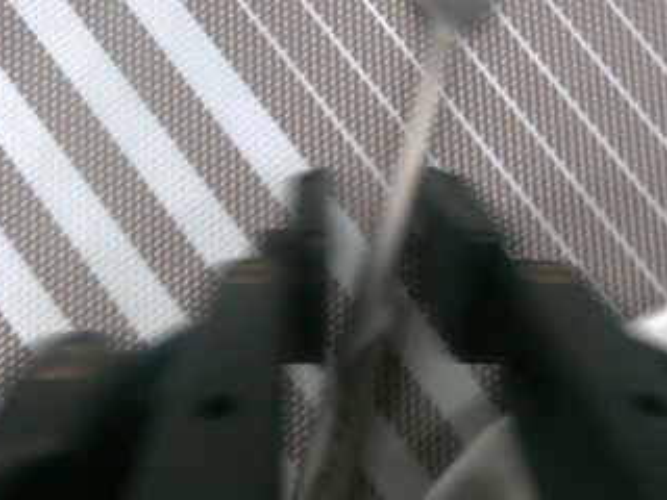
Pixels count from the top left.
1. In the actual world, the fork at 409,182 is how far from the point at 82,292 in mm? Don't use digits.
Seventy-nine millimetres
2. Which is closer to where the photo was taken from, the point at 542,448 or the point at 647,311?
The point at 542,448
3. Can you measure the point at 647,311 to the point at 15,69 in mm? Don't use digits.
One hundred sixty millimetres
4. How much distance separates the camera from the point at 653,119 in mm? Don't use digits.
One hundred ten millimetres
